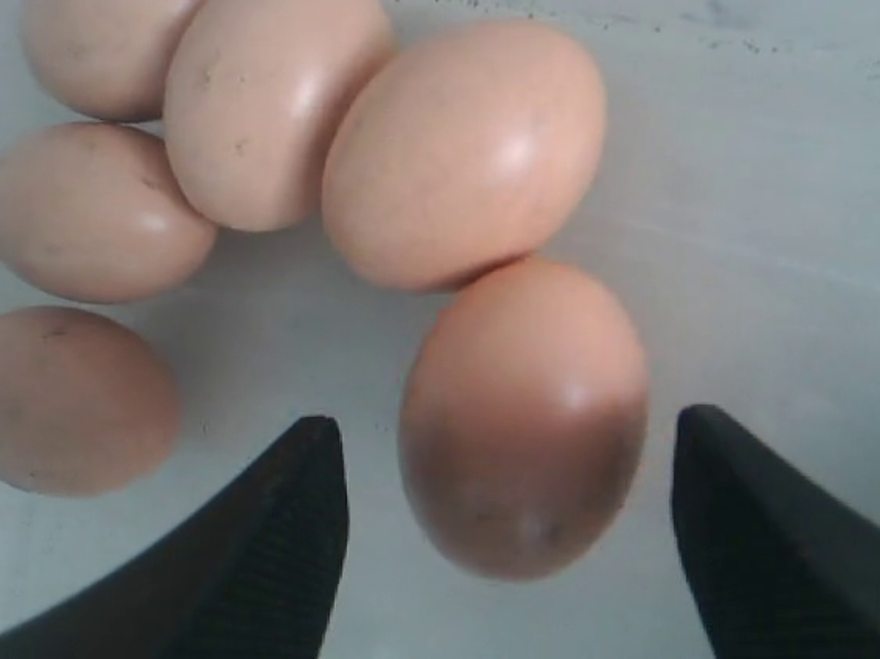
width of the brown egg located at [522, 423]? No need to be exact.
Just about 4 cm.
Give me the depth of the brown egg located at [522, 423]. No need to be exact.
Somewhere near 11 cm.
